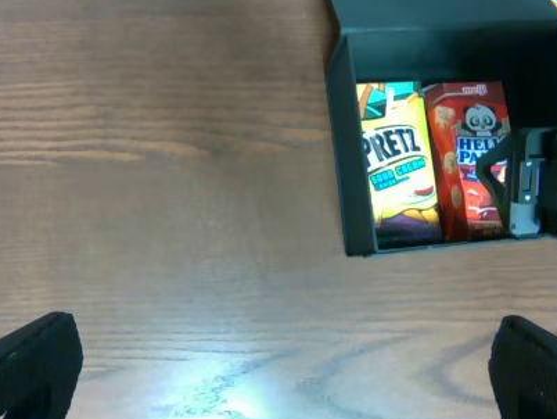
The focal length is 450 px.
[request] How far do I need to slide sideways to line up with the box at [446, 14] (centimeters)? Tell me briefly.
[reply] 14.2 centimetres right or so.
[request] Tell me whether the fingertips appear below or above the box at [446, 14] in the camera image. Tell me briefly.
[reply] In the camera image, the fingertips are below the box at [446, 14].
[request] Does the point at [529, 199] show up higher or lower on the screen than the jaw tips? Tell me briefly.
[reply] The point at [529, 199] is higher in the image.
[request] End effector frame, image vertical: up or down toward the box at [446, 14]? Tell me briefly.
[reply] In the picture, up.
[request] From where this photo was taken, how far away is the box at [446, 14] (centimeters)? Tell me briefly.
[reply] Looks like 38.7 centimetres.
